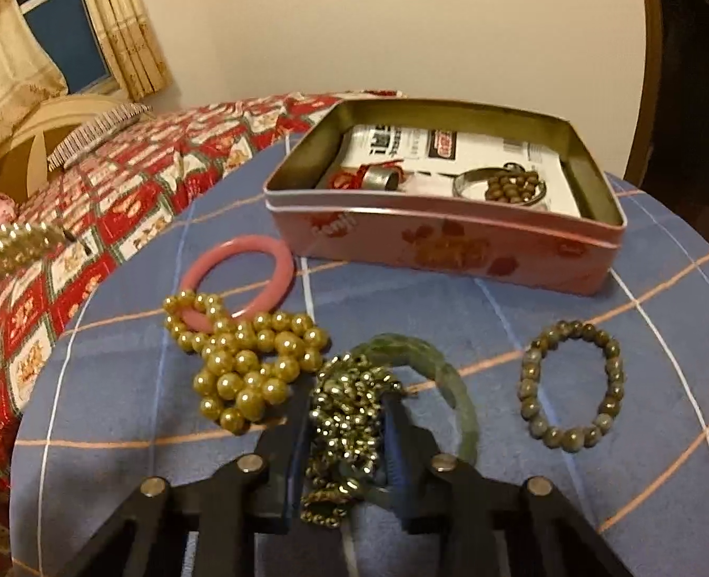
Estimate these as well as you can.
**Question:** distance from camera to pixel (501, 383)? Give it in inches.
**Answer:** I'd estimate 4.8 in.

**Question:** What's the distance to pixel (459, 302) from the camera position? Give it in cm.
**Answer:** 15.5 cm or so.

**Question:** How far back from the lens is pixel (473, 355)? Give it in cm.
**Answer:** 13.4 cm, roughly.

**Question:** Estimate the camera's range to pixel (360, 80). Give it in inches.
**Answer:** Close to 53.0 in.

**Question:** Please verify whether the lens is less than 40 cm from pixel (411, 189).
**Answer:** Yes.

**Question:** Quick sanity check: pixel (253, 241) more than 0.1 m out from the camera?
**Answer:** Yes.

